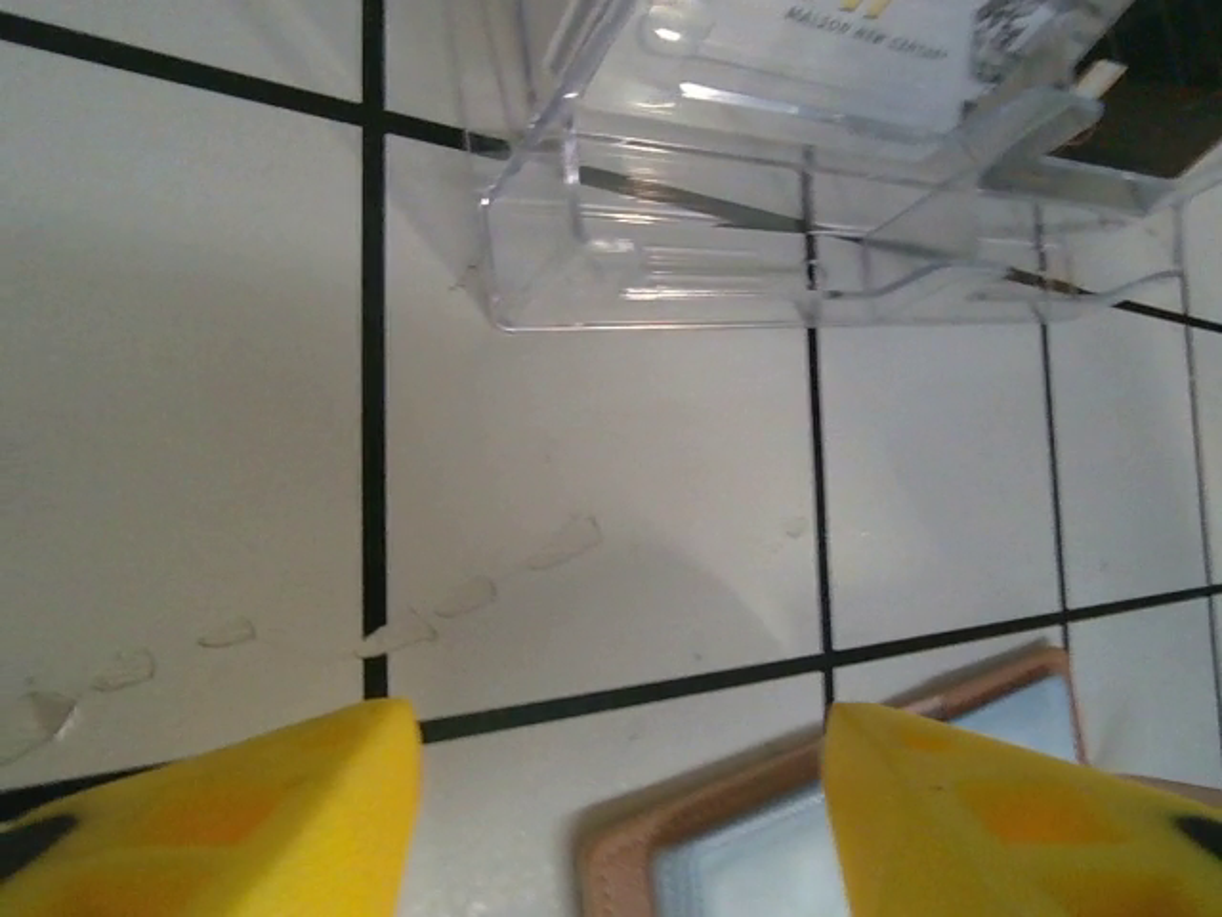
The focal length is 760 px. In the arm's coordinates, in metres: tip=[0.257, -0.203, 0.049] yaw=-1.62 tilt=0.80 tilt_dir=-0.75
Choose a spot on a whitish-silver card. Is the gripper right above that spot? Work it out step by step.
Whitish-silver card: at (820, 39)
Where the gripper would land: (488, 690)
Error right in the picture ≈ 0.034 m
Error up in the picture ≈ 0.103 m
Picture right, in the arm's axes = (cos(yaw), sin(yaw)) = (cos(-1.62), sin(-1.62)) = (-0.049, -0.999)
Picture up, in the arm's axes = (-sin(yaw), cos(yaw)) = (0.999, -0.049)
Move = error right * picture right + error up * picture up = 0.034 * (-0.049, -0.999) + 0.103 * (0.999, -0.049) = (0.101, -0.039) m
Goal = tip + move = (0.257, -0.203) + (0.101, -0.039) = (0.358, -0.242) m
Length of the move = sqrt(0.101^2 + (-0.039)^2) = 0.108 m
Lined up (within 0.02 m)? 0.108 >= 0.02, so no
